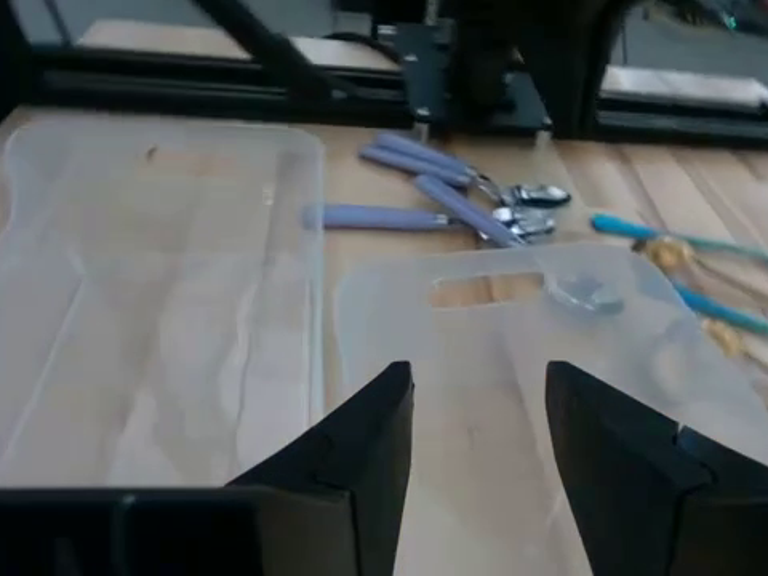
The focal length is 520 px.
required lateral move for the handle at [432, 186]: left
the handle at [432, 186] depth along approach from the fingertips (inches): 11.4
